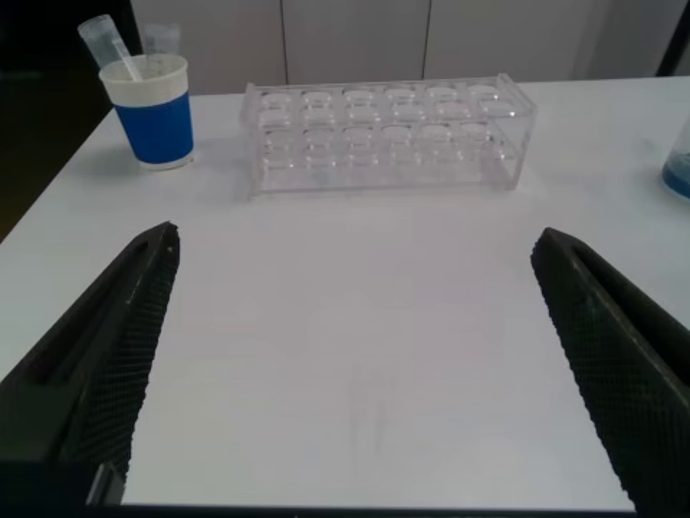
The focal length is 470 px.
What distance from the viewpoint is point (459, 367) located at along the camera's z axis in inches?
10.92

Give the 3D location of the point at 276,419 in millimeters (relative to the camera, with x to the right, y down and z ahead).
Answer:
(-37, 87, 251)

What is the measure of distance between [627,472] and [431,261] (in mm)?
265

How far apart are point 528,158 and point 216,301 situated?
1.078ft

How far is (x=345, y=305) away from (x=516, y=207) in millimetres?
183

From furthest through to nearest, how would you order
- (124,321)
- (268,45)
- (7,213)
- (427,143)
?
1. (7,213)
2. (268,45)
3. (427,143)
4. (124,321)

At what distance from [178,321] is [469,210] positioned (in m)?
0.247

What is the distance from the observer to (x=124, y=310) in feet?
0.277

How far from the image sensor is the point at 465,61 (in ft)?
4.179

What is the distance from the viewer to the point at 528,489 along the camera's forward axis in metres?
0.227

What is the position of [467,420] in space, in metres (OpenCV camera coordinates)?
(0.065, 0.086, 0.252)

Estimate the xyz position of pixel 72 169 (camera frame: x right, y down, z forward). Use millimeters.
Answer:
(-276, -91, 451)

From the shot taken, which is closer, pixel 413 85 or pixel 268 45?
pixel 413 85

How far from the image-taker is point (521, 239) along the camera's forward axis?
1.204ft

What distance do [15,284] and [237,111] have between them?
0.324m

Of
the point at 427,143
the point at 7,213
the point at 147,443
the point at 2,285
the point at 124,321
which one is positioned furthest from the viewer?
the point at 7,213

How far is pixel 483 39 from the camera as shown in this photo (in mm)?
1210

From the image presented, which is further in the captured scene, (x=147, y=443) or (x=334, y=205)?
(x=334, y=205)

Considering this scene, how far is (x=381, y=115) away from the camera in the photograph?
38.4 centimetres

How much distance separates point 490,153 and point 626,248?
127 mm

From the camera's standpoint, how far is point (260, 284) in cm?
32.8

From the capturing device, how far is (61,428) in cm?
6.3

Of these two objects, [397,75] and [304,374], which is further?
[397,75]
